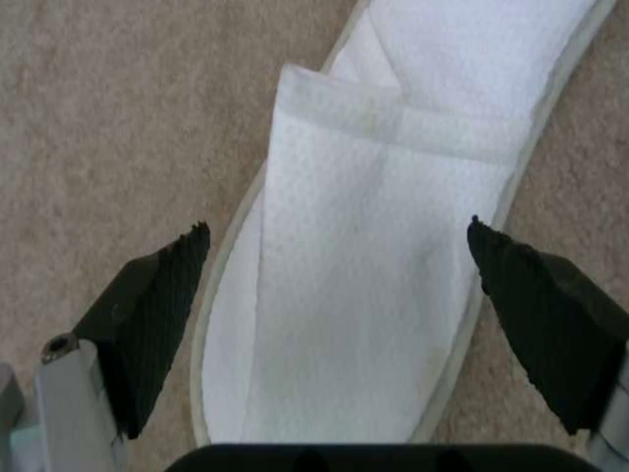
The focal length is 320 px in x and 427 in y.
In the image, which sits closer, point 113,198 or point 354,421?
point 354,421

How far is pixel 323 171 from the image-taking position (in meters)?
0.127

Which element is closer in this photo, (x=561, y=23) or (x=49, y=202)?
(x=561, y=23)

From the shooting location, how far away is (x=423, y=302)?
0.437 feet

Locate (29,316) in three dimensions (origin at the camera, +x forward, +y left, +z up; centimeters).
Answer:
(20.3, 18.3, -4.0)

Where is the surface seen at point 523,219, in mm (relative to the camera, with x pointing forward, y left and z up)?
(141, -92, 5)

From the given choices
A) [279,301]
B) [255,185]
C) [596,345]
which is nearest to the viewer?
[596,345]

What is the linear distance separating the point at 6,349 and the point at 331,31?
0.252 metres

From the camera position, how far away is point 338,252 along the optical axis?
130 mm

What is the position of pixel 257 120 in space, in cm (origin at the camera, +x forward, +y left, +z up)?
(17.6, 3.2, 4.7)

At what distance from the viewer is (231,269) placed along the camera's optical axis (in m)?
0.158

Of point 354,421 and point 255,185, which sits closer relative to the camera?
point 354,421

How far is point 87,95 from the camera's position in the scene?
206 mm

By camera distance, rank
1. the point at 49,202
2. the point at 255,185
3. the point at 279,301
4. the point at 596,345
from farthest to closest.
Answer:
1. the point at 49,202
2. the point at 255,185
3. the point at 279,301
4. the point at 596,345

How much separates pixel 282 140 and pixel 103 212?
0.453ft

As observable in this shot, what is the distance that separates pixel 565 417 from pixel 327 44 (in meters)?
0.152

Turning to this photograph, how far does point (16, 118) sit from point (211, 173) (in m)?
0.157

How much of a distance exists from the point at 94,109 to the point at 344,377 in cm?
20.0

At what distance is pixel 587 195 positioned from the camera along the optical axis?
5.36 inches

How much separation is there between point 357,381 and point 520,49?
0.122 m

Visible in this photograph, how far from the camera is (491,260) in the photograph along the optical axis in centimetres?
10.8

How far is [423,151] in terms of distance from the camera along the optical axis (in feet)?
0.438

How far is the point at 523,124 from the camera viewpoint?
13.1 centimetres
